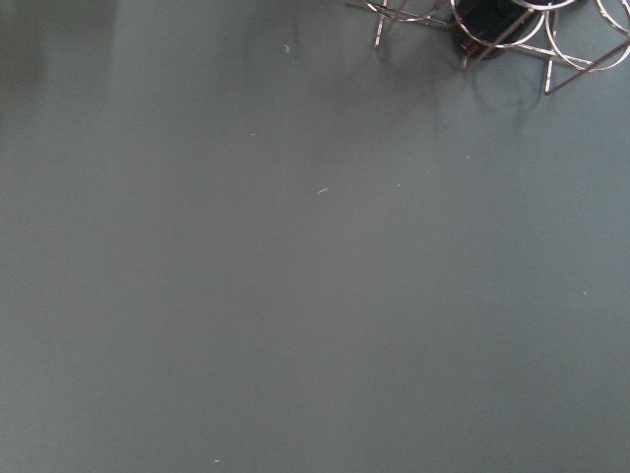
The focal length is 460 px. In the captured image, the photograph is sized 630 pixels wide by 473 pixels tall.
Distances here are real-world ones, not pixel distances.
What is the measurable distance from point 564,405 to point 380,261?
22.6 cm

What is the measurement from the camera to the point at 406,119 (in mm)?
431

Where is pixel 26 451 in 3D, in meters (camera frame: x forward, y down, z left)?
(0.373, 0.174, 0.237)

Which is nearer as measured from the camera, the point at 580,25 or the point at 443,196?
the point at 443,196

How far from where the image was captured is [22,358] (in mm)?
377

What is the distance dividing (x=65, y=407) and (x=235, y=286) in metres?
0.171

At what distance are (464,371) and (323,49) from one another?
1.069ft

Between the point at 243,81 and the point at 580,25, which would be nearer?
the point at 243,81

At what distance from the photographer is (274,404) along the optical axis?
400 millimetres

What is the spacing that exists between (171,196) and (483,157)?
0.959 feet

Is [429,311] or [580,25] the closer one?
[429,311]

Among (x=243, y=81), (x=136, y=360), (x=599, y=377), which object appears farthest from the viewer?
(x=599, y=377)

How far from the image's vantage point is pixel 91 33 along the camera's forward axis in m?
0.400

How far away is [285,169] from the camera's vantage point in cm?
41.4

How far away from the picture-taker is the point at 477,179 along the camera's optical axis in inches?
17.20

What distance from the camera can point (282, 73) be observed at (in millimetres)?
419

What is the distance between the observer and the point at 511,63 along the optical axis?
0.448 metres

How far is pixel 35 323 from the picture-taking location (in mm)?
380

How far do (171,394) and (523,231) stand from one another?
0.355m

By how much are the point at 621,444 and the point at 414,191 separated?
0.318 metres

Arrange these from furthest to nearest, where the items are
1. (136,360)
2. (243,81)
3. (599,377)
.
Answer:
(599,377) > (243,81) > (136,360)

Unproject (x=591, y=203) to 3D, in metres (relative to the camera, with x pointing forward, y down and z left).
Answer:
(0.451, -0.035, -0.272)

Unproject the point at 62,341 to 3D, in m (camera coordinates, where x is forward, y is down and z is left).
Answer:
(0.382, 0.085, 0.211)
